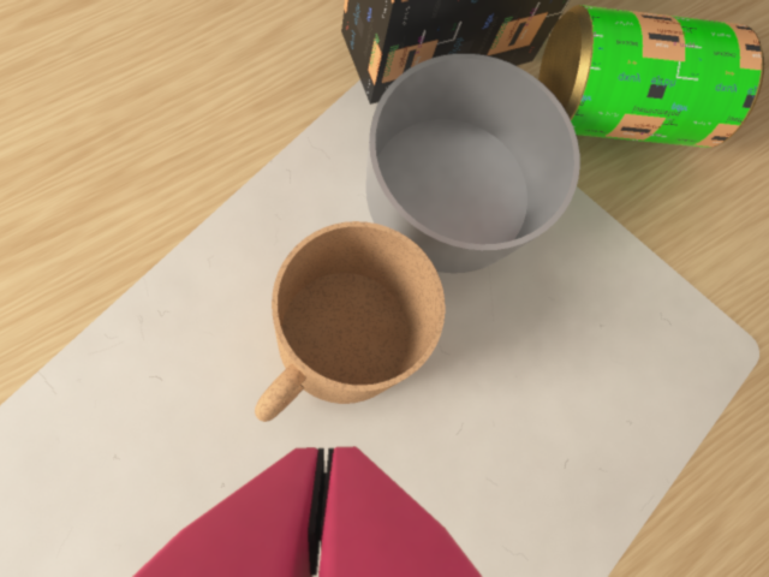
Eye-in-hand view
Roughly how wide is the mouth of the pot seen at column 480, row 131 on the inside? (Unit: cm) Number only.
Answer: 11.0
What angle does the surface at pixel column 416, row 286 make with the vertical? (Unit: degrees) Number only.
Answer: 1
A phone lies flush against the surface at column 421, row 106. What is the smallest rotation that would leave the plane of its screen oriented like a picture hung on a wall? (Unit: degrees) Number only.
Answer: 6
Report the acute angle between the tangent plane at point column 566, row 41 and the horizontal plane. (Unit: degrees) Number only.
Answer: 90
